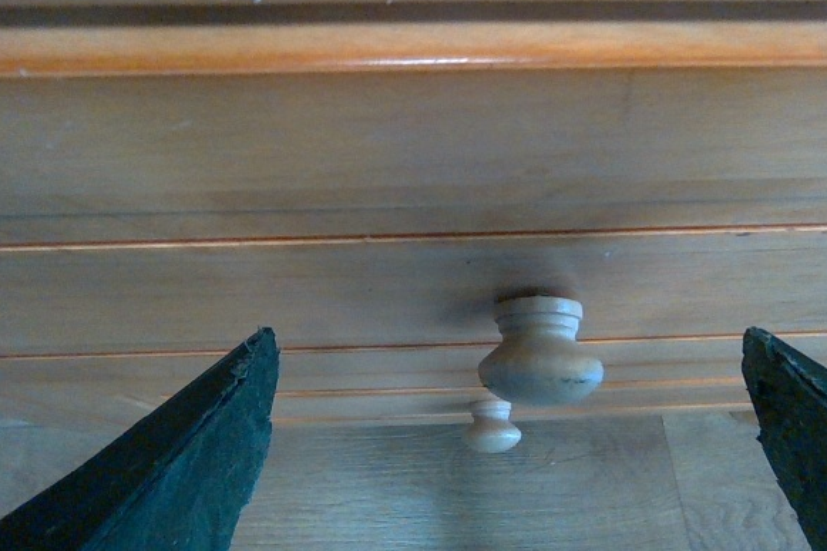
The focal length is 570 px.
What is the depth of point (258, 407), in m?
0.090
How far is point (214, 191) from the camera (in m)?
0.074
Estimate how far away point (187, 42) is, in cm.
5.6
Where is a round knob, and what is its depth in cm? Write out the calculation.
Pixel: (540, 366)
Edges: (540, 296), (540, 405)
Size in the image = 405 - 296 = 109 px
True size ≈ 2.2 cm
Distance from the camera = focal length · true size / size in the image = 570 · 2.2 / 109 = 11.5 cm
